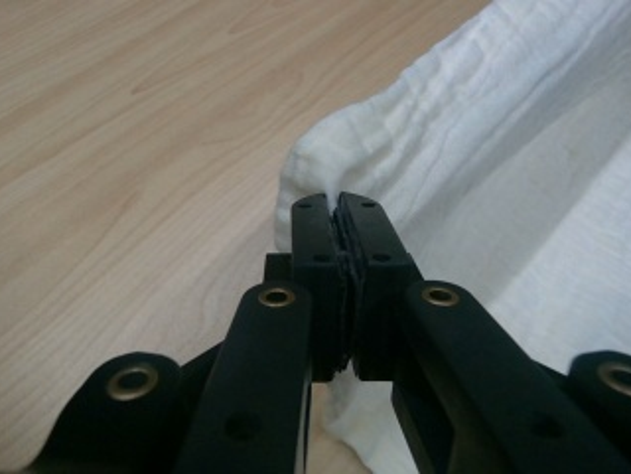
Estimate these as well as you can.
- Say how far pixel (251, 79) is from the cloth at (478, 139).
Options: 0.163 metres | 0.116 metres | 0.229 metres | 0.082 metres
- 0.163 metres
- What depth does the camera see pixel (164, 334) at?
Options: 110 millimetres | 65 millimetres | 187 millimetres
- 187 millimetres
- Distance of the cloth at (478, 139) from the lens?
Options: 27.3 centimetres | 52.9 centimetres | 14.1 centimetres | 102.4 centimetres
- 14.1 centimetres
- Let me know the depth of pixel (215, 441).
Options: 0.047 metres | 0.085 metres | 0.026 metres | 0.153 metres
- 0.047 metres
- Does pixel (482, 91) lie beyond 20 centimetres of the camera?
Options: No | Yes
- No
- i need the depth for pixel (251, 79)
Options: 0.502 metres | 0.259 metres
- 0.259 metres
